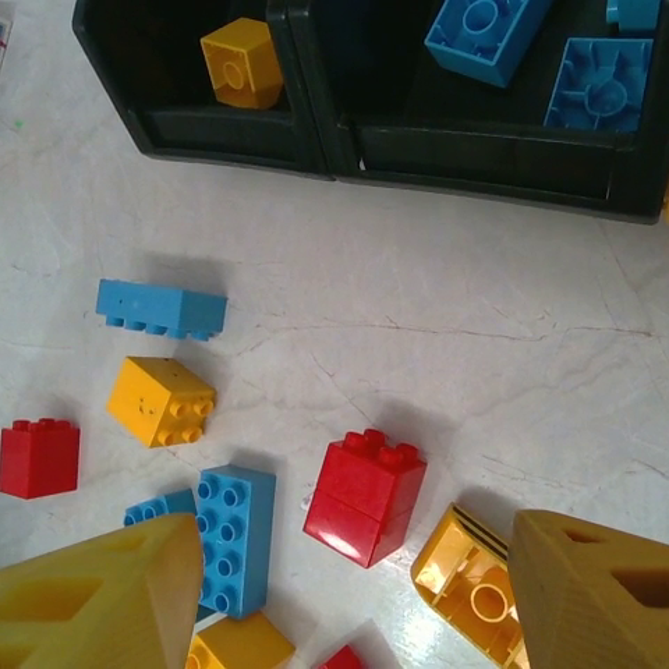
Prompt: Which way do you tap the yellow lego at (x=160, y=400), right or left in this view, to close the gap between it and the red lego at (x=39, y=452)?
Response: Left.

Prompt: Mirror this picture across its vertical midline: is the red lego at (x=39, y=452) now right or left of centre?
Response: Right.

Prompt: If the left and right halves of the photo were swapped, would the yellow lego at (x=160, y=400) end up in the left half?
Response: No.

